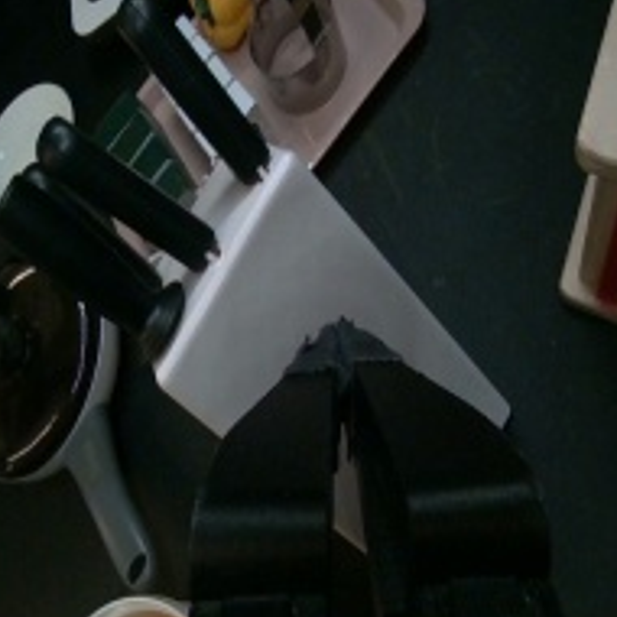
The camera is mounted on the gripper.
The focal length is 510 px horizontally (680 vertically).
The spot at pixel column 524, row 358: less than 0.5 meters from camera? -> Yes.
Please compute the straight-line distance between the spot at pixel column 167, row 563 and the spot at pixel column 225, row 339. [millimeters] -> ~167 millimeters.
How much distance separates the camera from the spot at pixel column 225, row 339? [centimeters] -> ~14.0 centimeters.
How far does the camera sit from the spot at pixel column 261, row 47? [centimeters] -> ~29.5 centimeters.
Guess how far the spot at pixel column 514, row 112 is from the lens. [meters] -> ~0.256 meters.
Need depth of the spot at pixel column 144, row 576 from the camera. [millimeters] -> ~271 millimeters.
